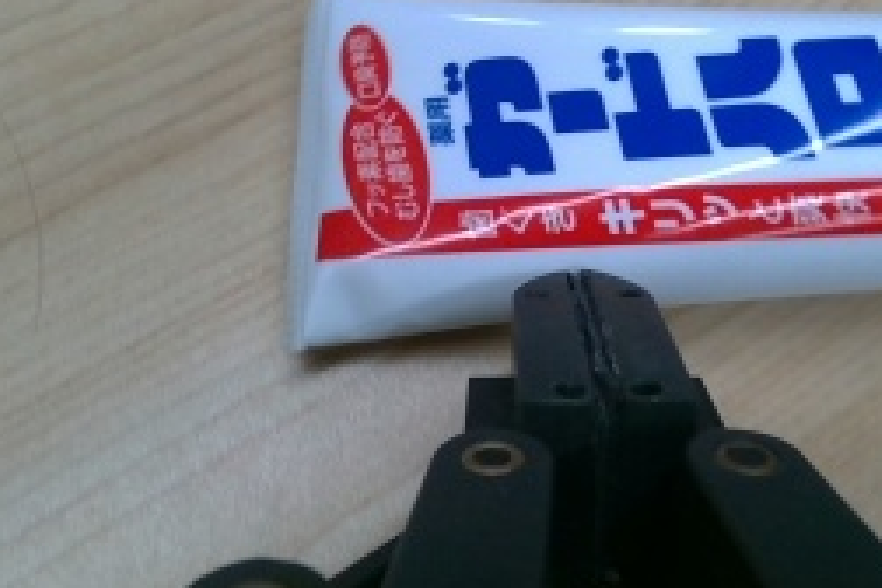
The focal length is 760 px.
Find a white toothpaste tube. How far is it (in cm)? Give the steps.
Position in the image: (726, 155)
Opposite edges: (764, 12), (764, 295)
Span in pixels = 295 - 12 = 283 px
True span ~ 4.6 cm
Depth = focal length * true span / span in pixels = 760 * 4.6 / 283 = 12.4 cm
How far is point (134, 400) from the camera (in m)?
0.113
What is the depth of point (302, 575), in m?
0.061
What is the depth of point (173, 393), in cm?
11.4
